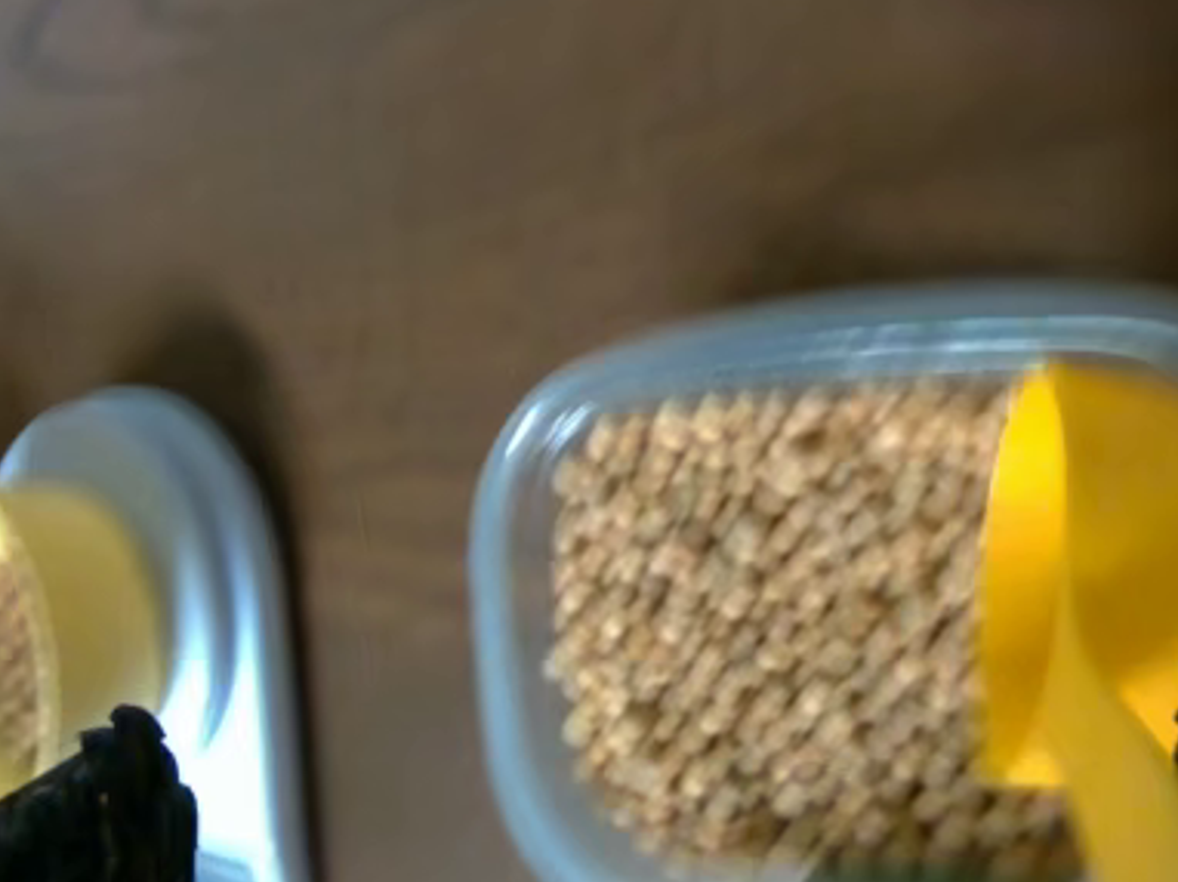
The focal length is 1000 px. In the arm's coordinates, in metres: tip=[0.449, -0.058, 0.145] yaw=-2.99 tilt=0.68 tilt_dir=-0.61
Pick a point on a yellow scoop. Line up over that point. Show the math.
Yellow scoop: pixel (1124, 528)
Spot straight below the gripper: (935, 622)
Offset right in the picture ≈ 0.035 m
Offset up in the picture ≈ 0.021 m
Picture right, in the arm's axes = (cos(yaw), sin(yaw)) = (cos(-2.99), sin(-2.99)) = (-0.989, -0.151)
Picture up, in the arm's axes = (-sin(yaw), cos(yaw)) = (0.151, -0.989)
Move = offset right · picture right + offset up · picture up = 0.035 · (-0.989, -0.151) + 0.021 · (0.151, -0.989) = (-0.031, -0.026) m
New position = tip + move = (0.449, -0.058) + (-0.031, -0.026) = (0.418, -0.084) m
Length of the move = √((-0.031)² + (-0.026)²) = 0.040 m
Lined up before moving (within 0.02 m)? 0.040 ≥ 0.02, so no
